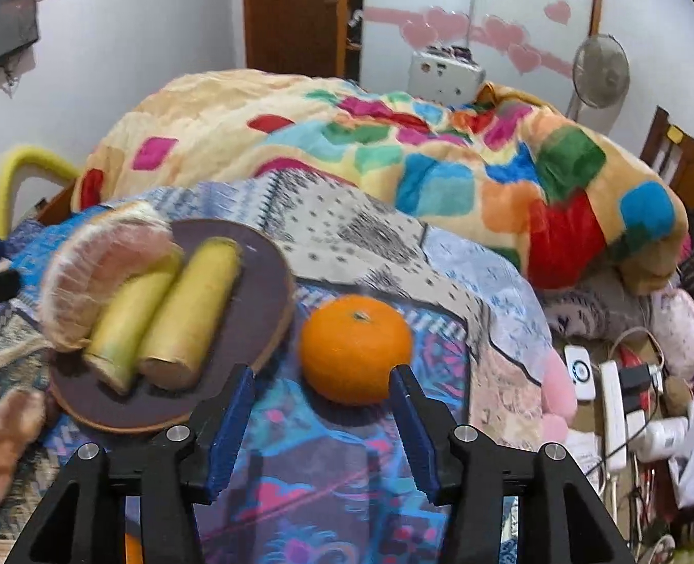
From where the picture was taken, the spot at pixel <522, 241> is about 40 centimeters away.
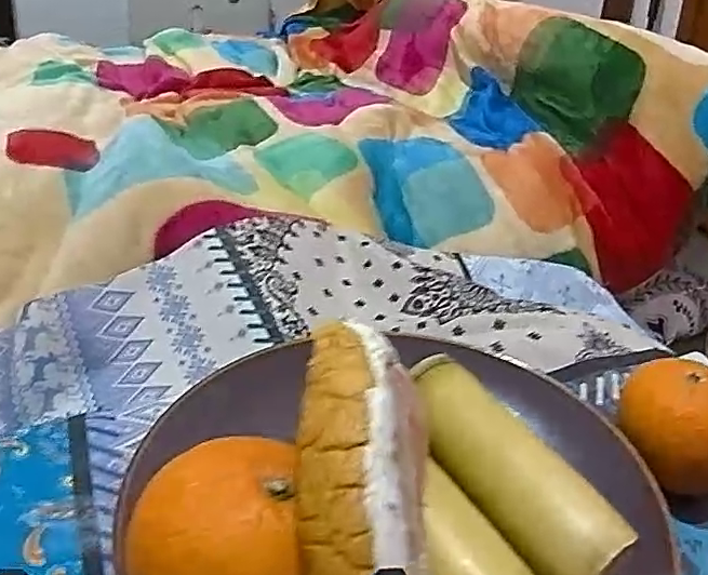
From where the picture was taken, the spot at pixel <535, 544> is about 19 centimeters away.
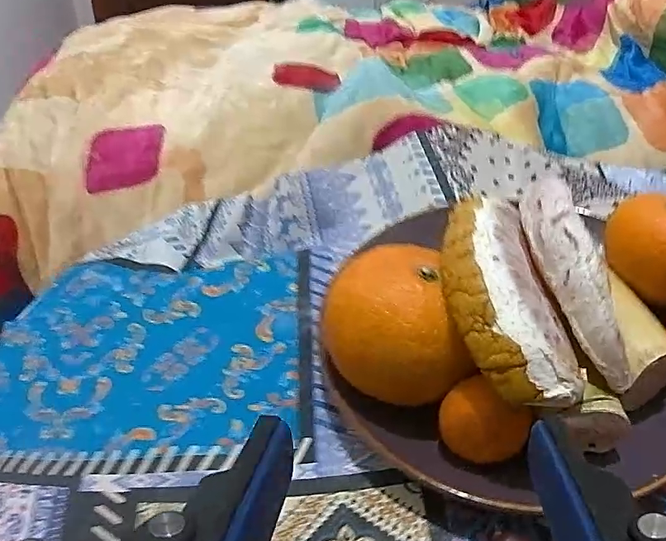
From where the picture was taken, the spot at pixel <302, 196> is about 42 centimeters away.
